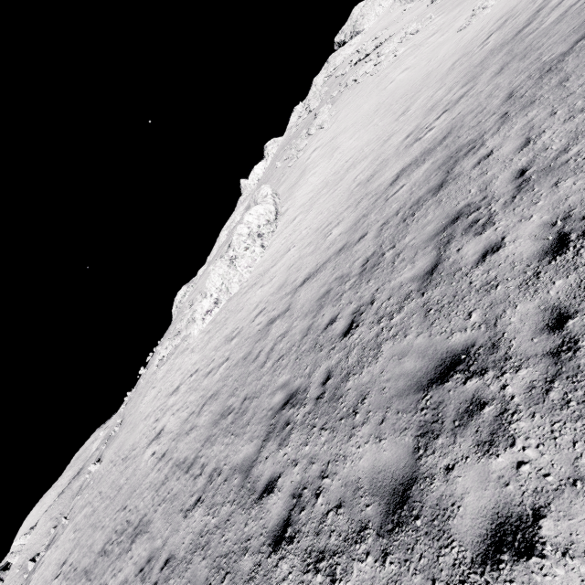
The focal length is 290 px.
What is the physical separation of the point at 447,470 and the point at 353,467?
4.75 feet

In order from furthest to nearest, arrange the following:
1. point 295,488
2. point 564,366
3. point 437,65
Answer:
1. point 437,65
2. point 295,488
3. point 564,366

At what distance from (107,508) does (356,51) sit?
6326 cm

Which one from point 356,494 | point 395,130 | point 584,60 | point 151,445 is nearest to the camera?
point 356,494

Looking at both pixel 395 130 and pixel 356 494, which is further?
pixel 395 130

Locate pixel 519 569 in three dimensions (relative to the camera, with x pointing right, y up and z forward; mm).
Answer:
(1761, -2144, 2268)

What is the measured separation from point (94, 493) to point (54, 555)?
3.45 metres

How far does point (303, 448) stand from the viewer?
17.8ft

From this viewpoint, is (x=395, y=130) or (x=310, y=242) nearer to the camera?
(x=310, y=242)

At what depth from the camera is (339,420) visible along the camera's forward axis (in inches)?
202

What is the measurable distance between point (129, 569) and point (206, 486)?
3.63m

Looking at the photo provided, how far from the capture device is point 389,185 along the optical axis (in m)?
12.4

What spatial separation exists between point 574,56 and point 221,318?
750 inches

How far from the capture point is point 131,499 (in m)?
12.3

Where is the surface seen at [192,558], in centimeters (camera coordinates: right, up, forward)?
(-208, -552, 608)

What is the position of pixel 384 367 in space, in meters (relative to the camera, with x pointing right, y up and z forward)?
(1.61, -1.33, 5.14)

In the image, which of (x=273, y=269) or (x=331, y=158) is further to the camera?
(x=331, y=158)

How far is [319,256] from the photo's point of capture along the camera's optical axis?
13266 mm

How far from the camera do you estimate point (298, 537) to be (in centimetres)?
418

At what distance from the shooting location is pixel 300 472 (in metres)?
5.07

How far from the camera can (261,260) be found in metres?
20.9

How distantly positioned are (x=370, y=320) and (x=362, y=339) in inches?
20.7

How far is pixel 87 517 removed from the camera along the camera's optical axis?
1614 cm
